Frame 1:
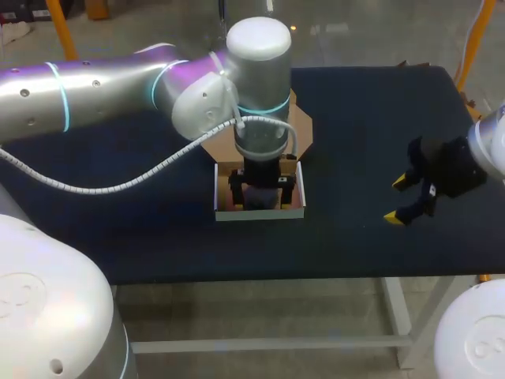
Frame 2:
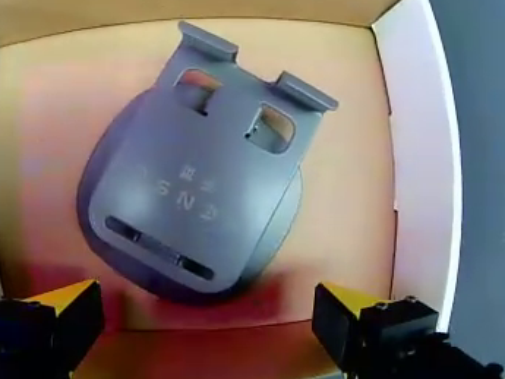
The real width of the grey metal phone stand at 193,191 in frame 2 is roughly 0.081 m.
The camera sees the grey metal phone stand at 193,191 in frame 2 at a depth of 0.100 m.
